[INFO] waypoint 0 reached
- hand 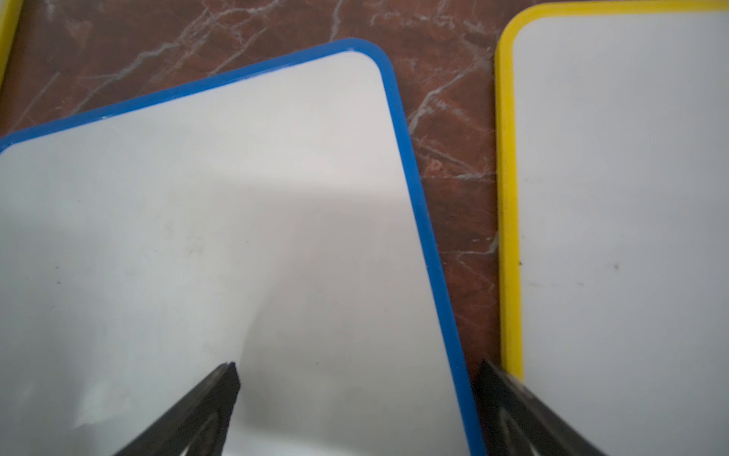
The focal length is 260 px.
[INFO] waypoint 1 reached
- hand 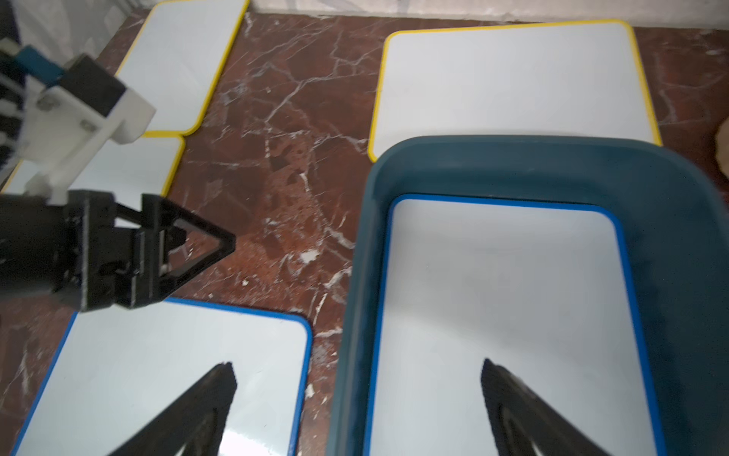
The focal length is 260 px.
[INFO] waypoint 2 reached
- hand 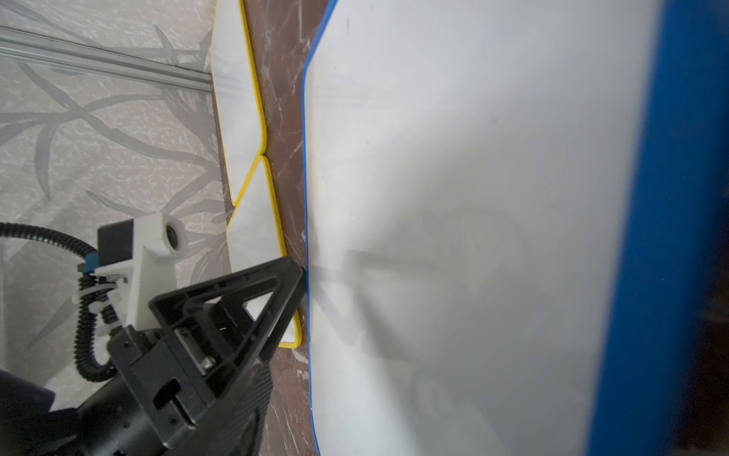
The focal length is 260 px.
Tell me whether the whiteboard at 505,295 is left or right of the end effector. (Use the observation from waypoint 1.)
right
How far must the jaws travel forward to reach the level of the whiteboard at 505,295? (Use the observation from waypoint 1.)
approx. 11.7 cm
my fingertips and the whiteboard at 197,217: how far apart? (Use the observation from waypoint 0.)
approx. 9.6 cm
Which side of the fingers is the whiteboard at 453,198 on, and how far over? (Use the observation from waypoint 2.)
4.1 cm to the right
